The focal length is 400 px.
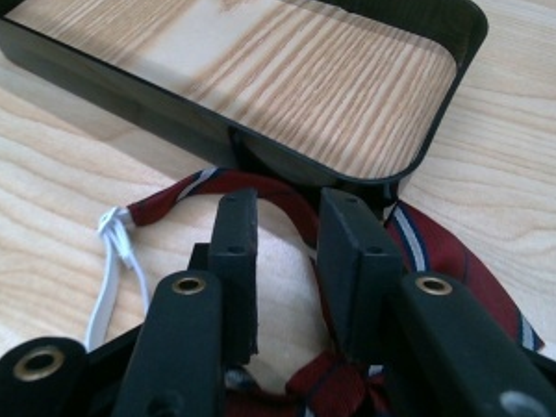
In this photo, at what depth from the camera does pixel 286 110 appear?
0.157m

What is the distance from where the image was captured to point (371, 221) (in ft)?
0.283

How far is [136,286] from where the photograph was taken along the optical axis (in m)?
0.131

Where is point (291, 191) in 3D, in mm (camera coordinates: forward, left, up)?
(139, -5, 6)

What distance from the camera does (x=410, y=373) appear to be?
0.065m

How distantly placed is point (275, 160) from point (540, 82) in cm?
12.8

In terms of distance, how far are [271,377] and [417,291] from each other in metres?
0.066

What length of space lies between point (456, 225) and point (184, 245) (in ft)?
0.311

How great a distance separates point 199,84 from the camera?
163mm

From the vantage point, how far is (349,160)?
14.7 cm

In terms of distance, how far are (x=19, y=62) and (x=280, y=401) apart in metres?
0.182

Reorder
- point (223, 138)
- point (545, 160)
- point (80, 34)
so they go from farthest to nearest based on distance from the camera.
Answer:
1. point (80, 34)
2. point (545, 160)
3. point (223, 138)

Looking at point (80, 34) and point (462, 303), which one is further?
point (80, 34)

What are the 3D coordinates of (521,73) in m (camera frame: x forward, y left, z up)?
(0.180, -0.105, 0.059)

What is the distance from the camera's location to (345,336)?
7.9 cm

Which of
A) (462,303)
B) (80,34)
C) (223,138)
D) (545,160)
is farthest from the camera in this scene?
(80,34)

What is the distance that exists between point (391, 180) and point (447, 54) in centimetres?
8.8

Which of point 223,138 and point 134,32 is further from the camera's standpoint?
point 134,32

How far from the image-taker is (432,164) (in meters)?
0.156

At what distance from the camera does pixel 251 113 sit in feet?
0.512

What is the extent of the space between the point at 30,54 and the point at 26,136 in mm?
35

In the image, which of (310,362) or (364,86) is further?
(364,86)

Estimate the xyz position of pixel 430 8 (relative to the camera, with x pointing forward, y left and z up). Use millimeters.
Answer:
(169, -63, 82)
